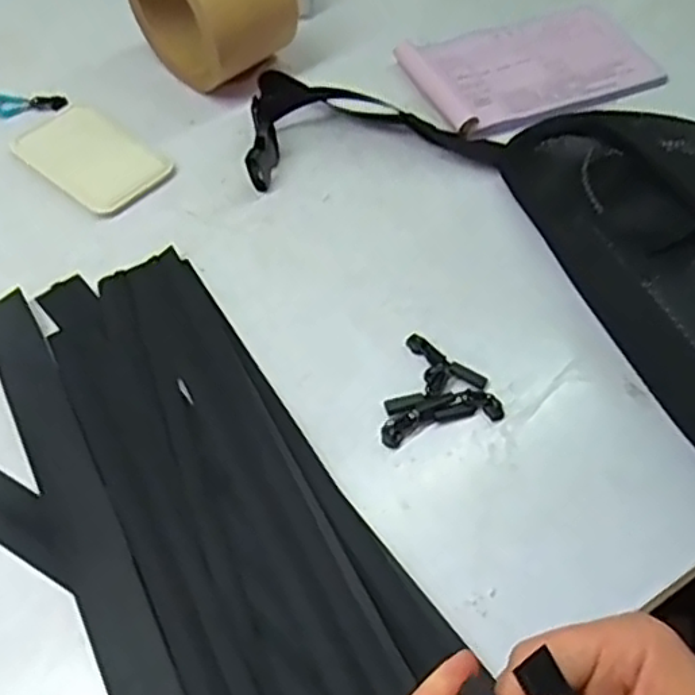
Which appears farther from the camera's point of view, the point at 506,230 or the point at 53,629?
the point at 506,230

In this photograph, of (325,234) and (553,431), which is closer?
(553,431)

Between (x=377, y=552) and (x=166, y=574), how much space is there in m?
0.107

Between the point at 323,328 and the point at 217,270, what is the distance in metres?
0.082

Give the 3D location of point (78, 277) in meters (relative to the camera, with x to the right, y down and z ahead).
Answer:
(-0.168, -0.043, 0.510)

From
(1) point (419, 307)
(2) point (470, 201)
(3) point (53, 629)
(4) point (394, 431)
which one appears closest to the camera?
(3) point (53, 629)

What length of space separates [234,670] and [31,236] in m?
0.318

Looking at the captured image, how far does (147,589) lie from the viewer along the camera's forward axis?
0.390 metres

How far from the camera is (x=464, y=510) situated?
0.416 m

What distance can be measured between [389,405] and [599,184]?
0.673 feet

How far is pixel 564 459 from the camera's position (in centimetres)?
43.4

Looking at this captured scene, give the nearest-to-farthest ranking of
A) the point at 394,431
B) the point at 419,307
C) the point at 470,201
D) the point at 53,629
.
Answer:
1. the point at 53,629
2. the point at 394,431
3. the point at 419,307
4. the point at 470,201

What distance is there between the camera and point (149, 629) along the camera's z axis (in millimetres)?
378

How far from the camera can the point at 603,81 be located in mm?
612

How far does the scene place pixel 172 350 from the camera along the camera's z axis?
1.567 ft

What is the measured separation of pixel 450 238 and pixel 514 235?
0.045 meters

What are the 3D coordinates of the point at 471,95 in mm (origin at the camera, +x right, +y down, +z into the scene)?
(95, -190, 600)

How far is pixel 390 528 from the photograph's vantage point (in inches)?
16.09

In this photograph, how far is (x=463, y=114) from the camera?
22.78 inches

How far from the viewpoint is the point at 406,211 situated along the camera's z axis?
540 millimetres

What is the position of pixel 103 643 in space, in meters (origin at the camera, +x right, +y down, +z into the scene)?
(-0.116, 0.142, 0.375)

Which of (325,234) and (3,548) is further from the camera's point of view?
(325,234)

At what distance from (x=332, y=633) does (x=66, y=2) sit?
1.762ft
